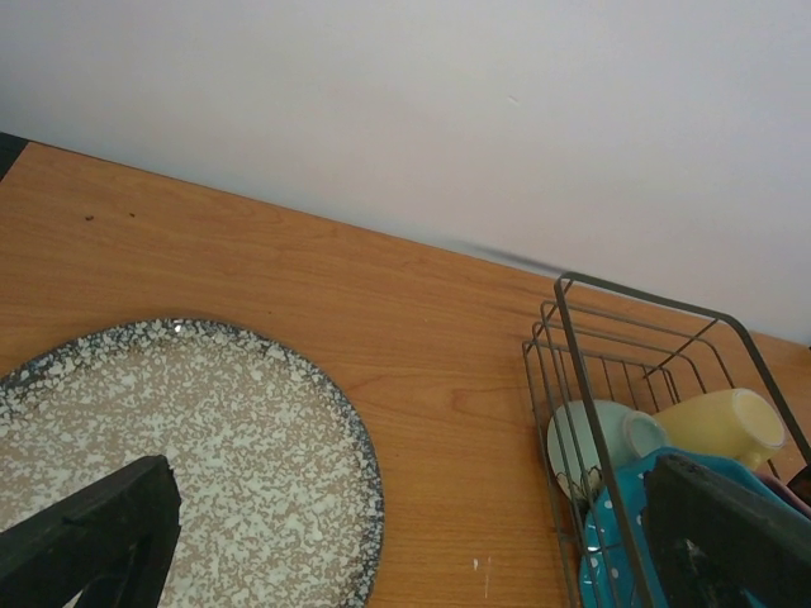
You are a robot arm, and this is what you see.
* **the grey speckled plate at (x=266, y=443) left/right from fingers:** left: 10 cm
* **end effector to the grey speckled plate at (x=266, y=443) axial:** 22 cm
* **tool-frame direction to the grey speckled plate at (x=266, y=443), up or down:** down
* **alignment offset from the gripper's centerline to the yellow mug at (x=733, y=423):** right: 28 cm, down: 20 cm
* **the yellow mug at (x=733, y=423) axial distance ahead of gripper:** 28 cm
